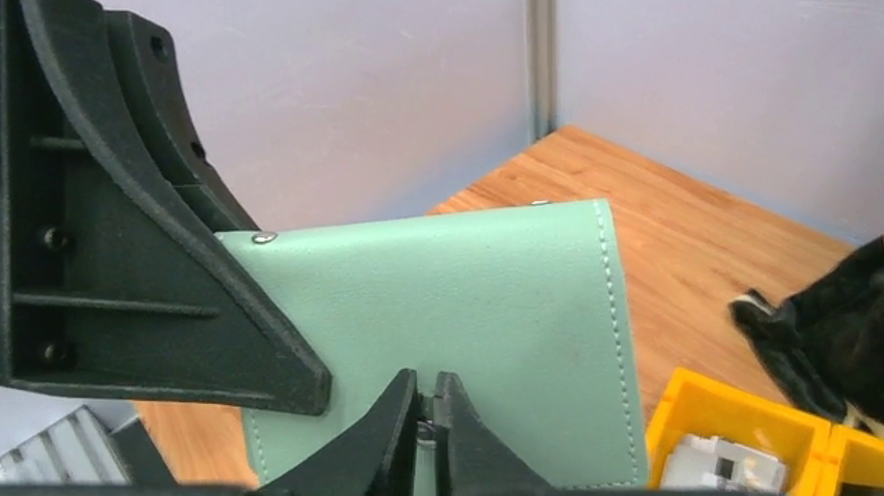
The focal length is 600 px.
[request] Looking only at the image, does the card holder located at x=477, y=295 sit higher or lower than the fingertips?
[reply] The card holder located at x=477, y=295 is higher in the image.
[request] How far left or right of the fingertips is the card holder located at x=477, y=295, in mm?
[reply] 12 mm to the right to line up with the card holder located at x=477, y=295.
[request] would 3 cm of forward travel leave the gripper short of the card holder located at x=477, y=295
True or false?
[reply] False.
